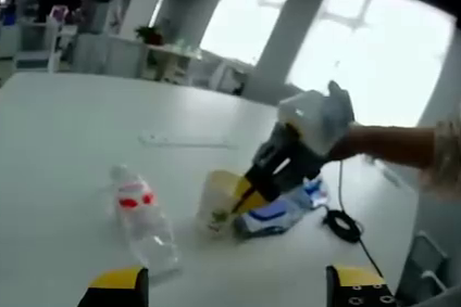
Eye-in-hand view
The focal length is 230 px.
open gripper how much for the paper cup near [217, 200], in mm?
47 mm

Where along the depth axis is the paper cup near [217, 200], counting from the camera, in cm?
30.2 cm

